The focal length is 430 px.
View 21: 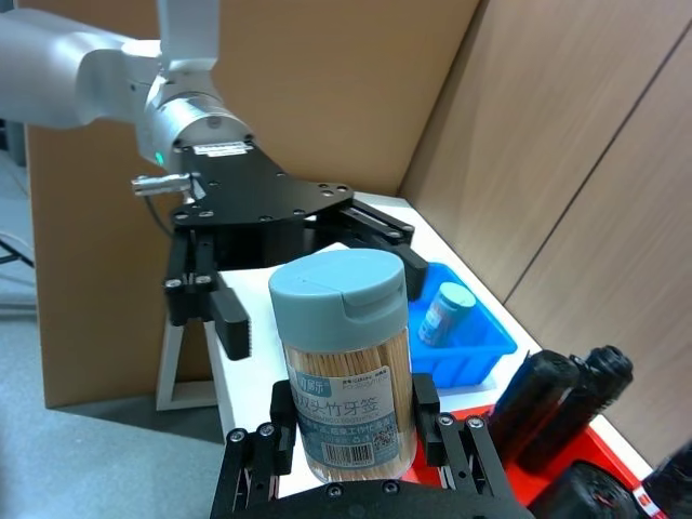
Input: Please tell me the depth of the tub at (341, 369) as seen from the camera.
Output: around 5.0 inches
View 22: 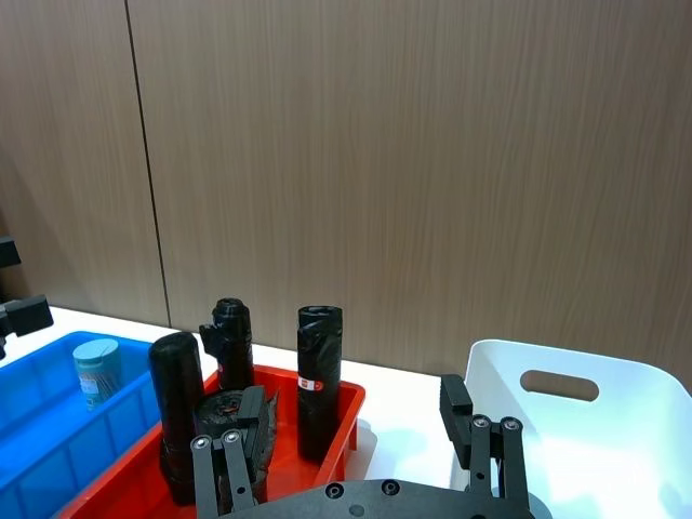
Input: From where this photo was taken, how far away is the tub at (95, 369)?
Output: around 19.5 inches
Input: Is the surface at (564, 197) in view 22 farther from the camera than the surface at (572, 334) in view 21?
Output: no
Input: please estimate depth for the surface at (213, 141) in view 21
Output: around 9.8 inches
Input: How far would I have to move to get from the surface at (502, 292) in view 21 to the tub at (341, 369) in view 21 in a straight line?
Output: around 26.5 inches
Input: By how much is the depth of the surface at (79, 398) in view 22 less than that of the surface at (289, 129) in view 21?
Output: 10.7 inches
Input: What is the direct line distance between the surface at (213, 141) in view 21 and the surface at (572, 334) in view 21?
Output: around 23.1 inches
